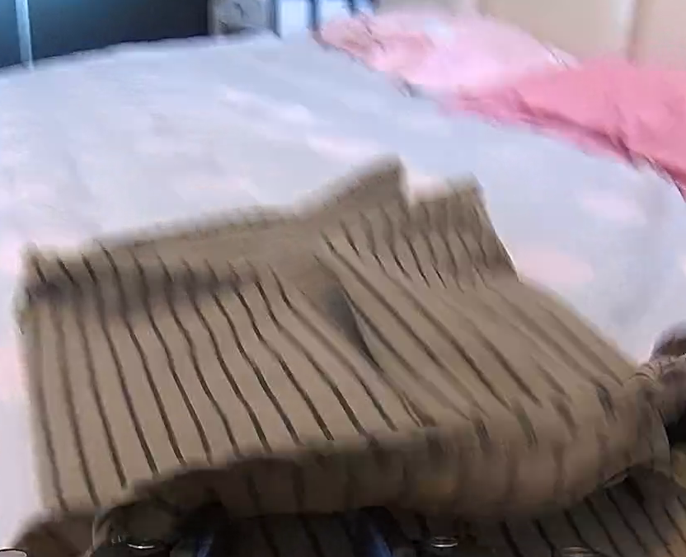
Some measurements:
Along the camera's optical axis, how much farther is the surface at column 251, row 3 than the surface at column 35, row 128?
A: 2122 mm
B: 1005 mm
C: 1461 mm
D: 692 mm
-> B
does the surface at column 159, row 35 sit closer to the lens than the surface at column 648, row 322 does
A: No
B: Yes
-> A
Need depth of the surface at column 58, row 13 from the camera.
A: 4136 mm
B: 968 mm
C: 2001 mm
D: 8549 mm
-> C
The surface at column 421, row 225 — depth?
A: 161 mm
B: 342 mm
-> B
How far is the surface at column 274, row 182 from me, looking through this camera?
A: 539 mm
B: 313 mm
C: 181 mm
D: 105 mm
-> A
